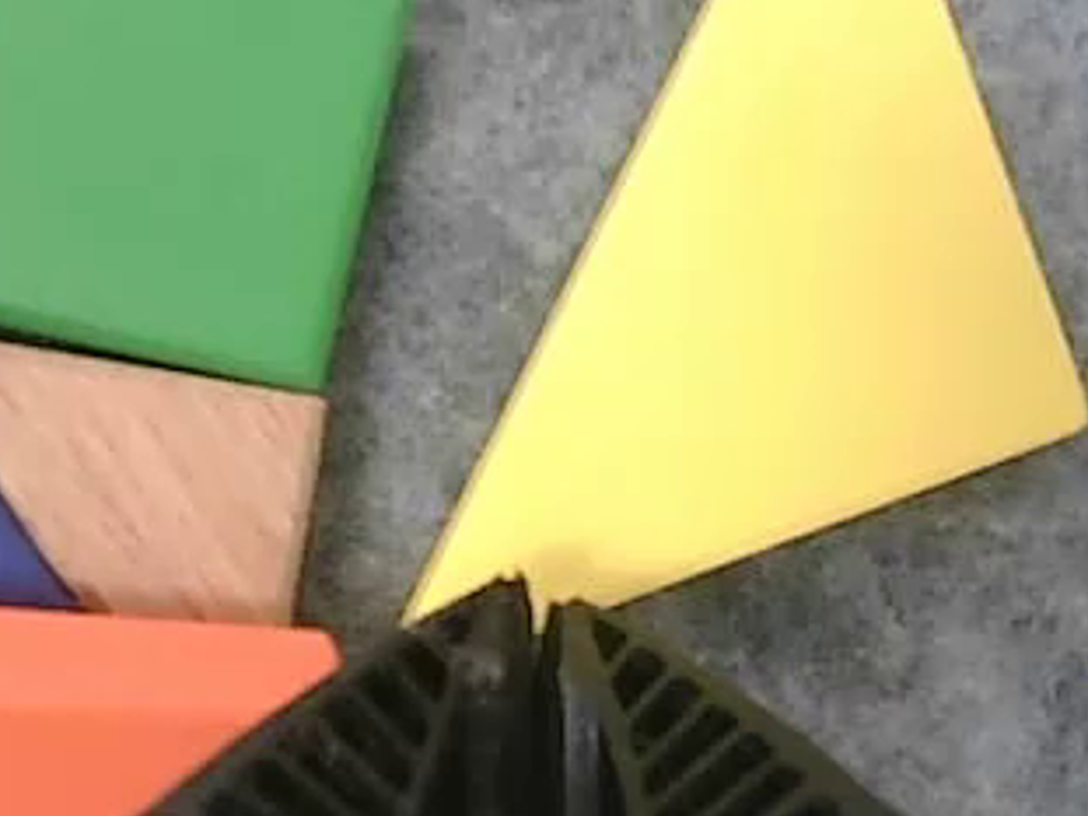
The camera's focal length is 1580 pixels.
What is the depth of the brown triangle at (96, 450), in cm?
12.3
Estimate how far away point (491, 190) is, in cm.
14.3
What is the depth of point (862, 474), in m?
0.142
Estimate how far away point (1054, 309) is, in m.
0.156
